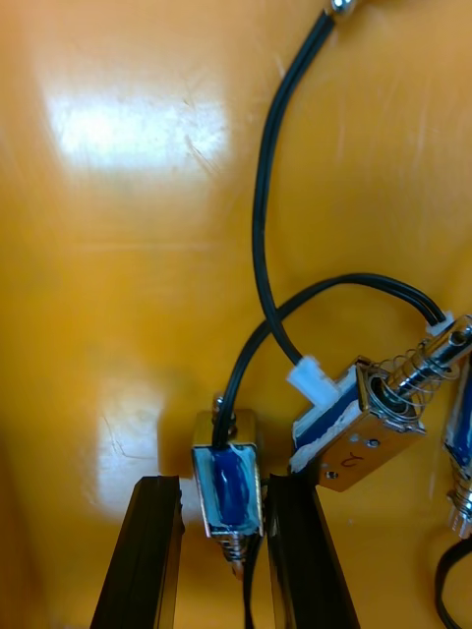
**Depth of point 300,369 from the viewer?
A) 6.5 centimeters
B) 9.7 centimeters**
A)

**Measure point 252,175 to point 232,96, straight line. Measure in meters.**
0.016 meters

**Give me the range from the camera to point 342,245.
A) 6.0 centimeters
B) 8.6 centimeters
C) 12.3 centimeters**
B)

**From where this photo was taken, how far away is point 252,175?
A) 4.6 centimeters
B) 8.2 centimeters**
B)

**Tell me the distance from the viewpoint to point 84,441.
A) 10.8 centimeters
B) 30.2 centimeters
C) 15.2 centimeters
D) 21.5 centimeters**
A)

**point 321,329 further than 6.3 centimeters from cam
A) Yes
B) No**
A)

